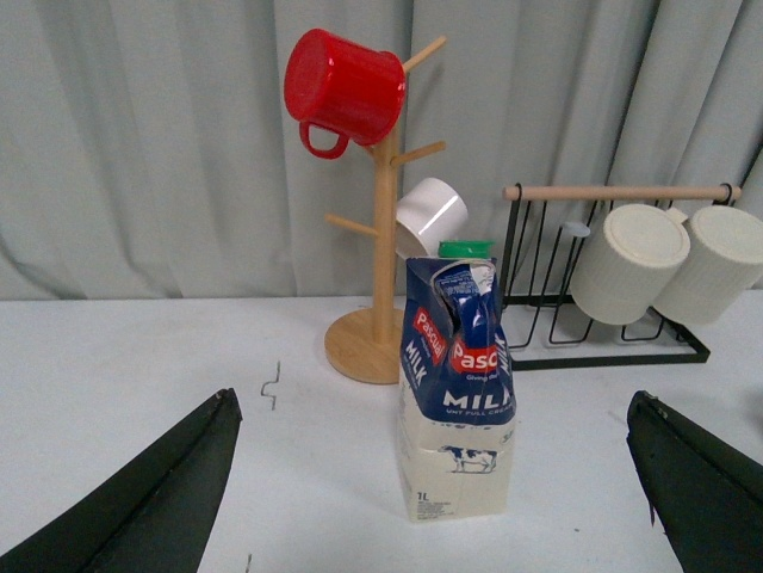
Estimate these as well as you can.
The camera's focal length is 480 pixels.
Would the tool's pointing direction hit within 3 cm of the cup near (342, 86)? -> no
From the fingertips, how far forward (along the gripper axis) is the cup near (342, 86), in centimetres? -> approx. 28.4 cm
